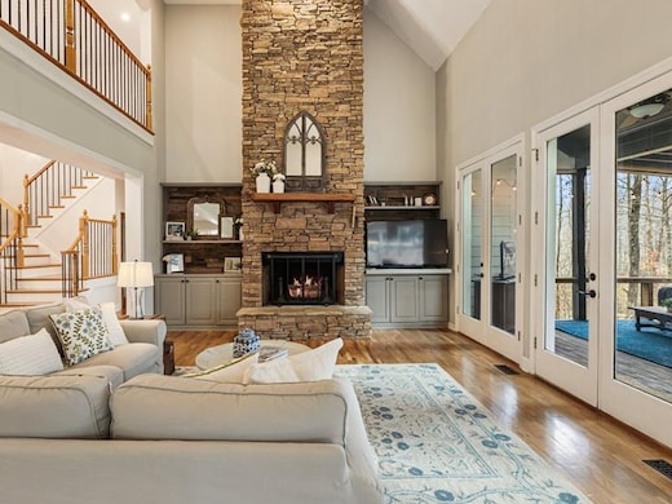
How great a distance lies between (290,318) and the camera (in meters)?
5.78

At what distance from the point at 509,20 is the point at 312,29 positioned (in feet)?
9.30

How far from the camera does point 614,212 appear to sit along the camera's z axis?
10.5ft

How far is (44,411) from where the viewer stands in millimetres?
1277

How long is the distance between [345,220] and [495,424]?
3.73 metres

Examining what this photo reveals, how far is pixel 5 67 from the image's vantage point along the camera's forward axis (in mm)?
2935

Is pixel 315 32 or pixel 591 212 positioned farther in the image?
pixel 315 32

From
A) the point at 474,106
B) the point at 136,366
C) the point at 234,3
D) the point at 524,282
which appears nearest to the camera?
the point at 136,366

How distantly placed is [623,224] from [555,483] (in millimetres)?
1913

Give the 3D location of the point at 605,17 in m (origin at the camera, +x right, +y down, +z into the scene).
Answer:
(2.02, -1.77, 3.21)

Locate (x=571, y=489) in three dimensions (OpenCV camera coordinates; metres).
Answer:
(1.25, 1.26, 2.29)

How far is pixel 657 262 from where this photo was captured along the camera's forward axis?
292 cm

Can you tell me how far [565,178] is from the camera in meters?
3.84

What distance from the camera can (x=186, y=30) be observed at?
6708mm

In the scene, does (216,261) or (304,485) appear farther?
(216,261)

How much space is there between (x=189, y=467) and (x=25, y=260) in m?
7.75

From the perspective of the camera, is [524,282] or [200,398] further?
[524,282]

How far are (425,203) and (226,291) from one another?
3543 millimetres

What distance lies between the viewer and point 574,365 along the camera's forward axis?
3626 mm

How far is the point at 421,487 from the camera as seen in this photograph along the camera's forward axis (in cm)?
226

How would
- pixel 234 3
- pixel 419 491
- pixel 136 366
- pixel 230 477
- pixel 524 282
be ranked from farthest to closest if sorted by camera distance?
pixel 234 3, pixel 524 282, pixel 136 366, pixel 419 491, pixel 230 477

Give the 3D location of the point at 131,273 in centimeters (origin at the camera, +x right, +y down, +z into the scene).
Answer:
(-210, 22, 410)

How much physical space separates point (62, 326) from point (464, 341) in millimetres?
4686
